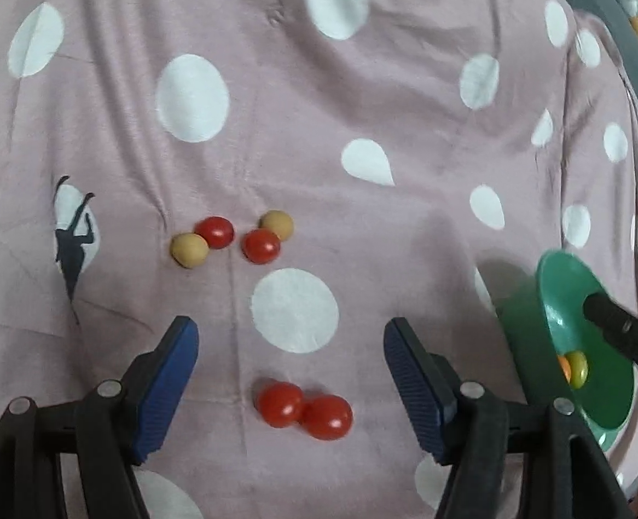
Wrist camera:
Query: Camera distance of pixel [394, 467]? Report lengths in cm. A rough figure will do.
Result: About 20 cm.
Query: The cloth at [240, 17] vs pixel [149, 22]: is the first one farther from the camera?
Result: Yes.
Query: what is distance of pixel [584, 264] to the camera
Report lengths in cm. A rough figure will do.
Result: It's 30 cm away.
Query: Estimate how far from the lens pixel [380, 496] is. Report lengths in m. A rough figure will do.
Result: The depth is 0.18 m.
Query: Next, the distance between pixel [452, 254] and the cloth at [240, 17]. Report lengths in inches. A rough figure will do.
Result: Around 11 in, point to point.
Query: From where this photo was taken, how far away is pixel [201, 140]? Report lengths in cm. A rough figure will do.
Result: Depth: 24 cm.
